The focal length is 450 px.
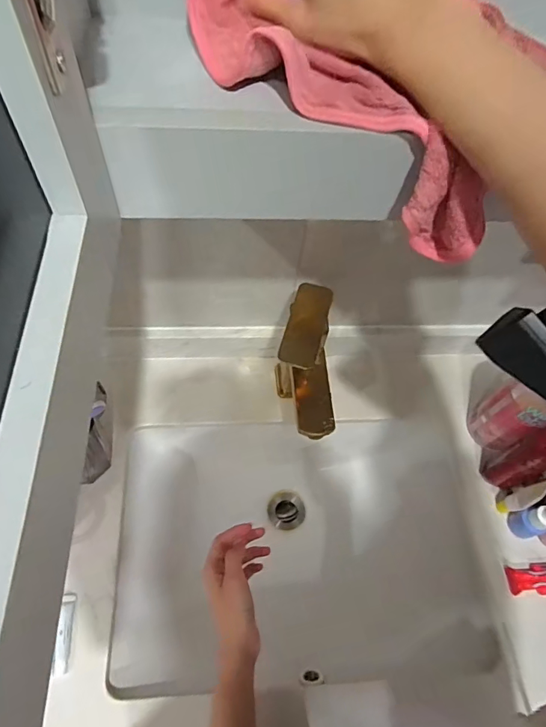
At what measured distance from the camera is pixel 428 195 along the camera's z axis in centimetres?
25.7

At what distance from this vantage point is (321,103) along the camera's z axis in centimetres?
25.8

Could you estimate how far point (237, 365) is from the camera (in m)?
0.636

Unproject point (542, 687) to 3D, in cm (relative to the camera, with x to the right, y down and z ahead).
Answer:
(28.7, 34.6, 46.5)

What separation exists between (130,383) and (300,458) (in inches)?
11.52

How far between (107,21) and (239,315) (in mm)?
346

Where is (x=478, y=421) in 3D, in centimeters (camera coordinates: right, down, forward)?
(26.8, 7.8, 59.0)

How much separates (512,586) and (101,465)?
20.04 inches

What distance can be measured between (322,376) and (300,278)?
0.121 meters

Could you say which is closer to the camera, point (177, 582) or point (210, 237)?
point (210, 237)

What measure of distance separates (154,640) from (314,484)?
319 millimetres

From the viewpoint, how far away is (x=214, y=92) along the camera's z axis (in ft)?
0.863

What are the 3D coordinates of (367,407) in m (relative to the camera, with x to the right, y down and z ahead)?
(0.134, 0.064, 0.645)

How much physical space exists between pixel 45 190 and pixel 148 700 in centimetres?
49.3

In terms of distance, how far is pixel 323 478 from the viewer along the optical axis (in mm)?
703

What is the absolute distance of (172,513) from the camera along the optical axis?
605 mm

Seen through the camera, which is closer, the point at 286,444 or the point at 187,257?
the point at 187,257

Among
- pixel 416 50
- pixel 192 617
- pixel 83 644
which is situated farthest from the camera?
pixel 192 617

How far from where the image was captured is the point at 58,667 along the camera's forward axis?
0.436m

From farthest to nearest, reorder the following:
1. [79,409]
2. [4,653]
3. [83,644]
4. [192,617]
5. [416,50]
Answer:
[192,617] → [83,644] → [416,50] → [79,409] → [4,653]

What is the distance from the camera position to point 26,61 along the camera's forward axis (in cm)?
16.2

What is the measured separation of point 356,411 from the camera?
2.130 ft

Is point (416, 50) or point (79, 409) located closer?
point (79, 409)
